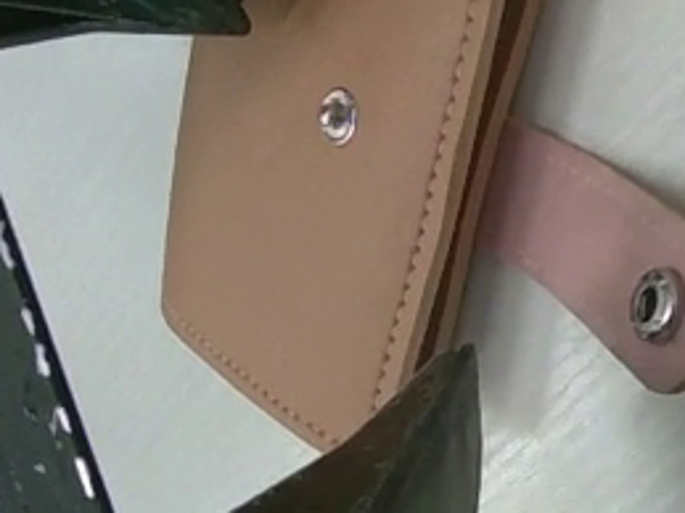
Operator: How much distance separates the camera from point (109, 302)? Roughly is fine. Reply in plain English.
Robot: That's 29 centimetres.
Operator: Which one's further back, point (255, 434) or point (654, 329)? Reply in plain English.
Robot: Point (255, 434) is farther.
Operator: How far from the camera would you say point (305, 257) is? Roughly is fine. Reply in plain English.
Robot: 20 centimetres or so.
Operator: Along the camera's optical axis, how much farther is point (30, 485) than point (342, 297)? Roughly is fine. Reply in plain English.
Robot: 14 centimetres farther.
